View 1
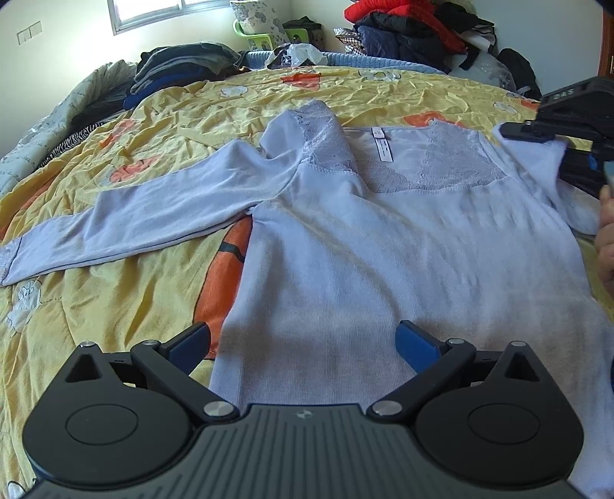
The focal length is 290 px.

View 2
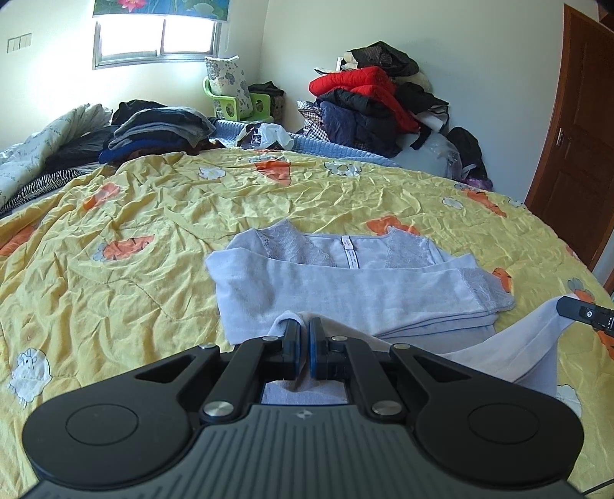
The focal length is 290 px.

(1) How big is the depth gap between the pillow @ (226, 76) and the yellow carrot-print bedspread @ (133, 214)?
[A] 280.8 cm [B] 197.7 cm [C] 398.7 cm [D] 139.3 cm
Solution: [D] 139.3 cm
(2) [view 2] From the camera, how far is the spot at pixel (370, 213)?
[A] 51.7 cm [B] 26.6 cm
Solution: [A] 51.7 cm
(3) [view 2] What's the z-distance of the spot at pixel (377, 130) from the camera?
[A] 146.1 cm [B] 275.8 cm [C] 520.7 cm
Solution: [A] 146.1 cm
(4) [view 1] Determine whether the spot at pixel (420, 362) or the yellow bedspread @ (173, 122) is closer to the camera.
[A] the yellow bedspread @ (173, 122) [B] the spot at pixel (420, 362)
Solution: [B] the spot at pixel (420, 362)
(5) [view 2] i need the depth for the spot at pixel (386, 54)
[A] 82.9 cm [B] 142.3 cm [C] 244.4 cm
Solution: [B] 142.3 cm
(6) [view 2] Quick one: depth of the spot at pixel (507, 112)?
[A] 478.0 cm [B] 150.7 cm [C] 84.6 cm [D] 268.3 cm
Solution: [B] 150.7 cm
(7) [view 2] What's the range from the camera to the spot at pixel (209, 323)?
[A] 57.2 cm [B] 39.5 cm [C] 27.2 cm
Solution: [C] 27.2 cm
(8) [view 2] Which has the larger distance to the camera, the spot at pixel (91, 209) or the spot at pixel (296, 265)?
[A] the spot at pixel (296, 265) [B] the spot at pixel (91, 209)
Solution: [B] the spot at pixel (91, 209)
